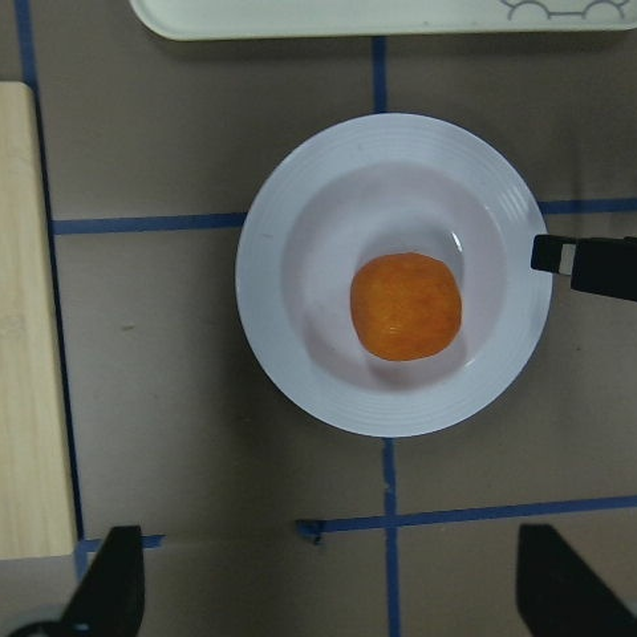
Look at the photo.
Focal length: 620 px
Standing equally far from each, which of the orange seen at <404, 295> or the round white plate seen at <381, 185> would call for the shorter focal length to fill the shot?
(a) the round white plate
(b) the orange

a

With a close-up lens at one fixed working distance, which of the orange seen at <404, 295> or the round white plate seen at <381, 185> would take more scanning to image completely?
(a) the round white plate
(b) the orange

a

